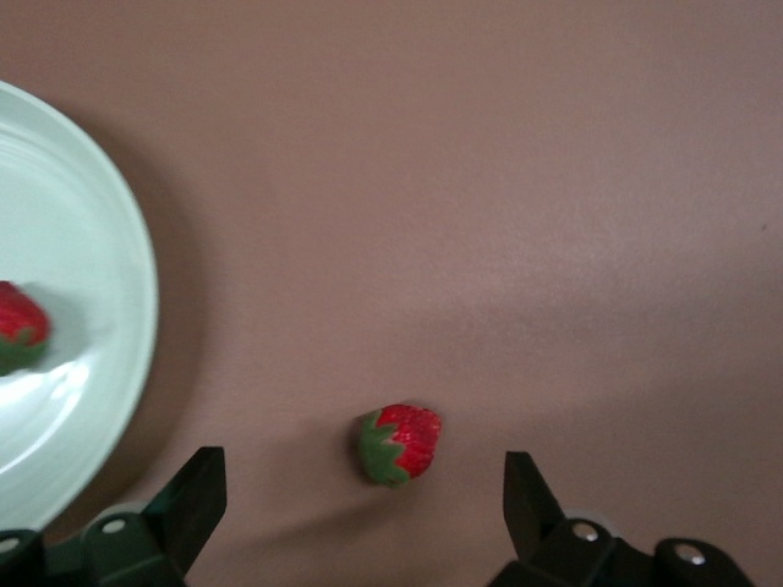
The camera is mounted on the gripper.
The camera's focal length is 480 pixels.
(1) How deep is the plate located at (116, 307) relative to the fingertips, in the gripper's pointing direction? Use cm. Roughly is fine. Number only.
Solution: 3
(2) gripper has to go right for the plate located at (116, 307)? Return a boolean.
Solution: false
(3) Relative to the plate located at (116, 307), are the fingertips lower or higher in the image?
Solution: lower
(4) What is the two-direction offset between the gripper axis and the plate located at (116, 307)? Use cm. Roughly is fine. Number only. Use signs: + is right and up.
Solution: (-10, 6)
